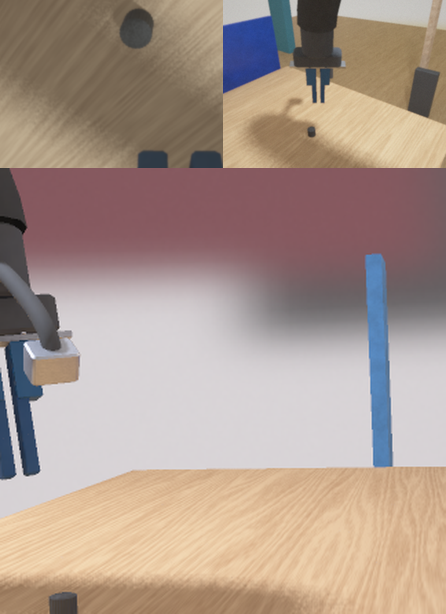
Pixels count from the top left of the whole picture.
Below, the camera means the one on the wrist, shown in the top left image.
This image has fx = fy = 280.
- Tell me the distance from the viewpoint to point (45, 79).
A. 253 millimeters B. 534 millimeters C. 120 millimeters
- A
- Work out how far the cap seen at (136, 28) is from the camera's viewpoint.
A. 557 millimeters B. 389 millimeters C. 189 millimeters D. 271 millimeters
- C
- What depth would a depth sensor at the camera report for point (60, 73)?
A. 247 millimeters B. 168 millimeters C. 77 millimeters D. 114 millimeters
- A
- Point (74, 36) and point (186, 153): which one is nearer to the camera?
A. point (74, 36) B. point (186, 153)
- A
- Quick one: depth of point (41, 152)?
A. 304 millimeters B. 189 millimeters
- A
